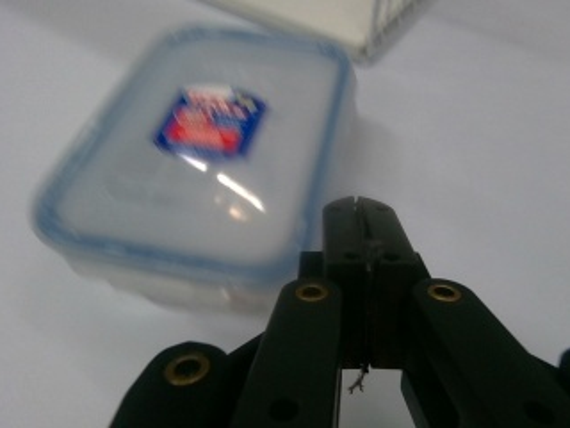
- Estimate the camera's range to the container at column 198, row 152. Reply in plain English.
- That's 14.0 centimeters.
- Which sits further from the lens, the point at column 410, row 311 or the point at column 453, row 204? Reply in plain English.
- It's the point at column 453, row 204.
- From the camera's viewpoint, is the point at column 490, row 107 closer in than the point at column 164, row 79? True or false?
- false
- What's the distance to the point at column 529, row 321 from the camera position? Reply in plain English.
- It's about 15.0 centimeters away.
- From this vantage point, how far off is the point at column 508, row 239? Reply in plain English.
- 17.1 centimeters.
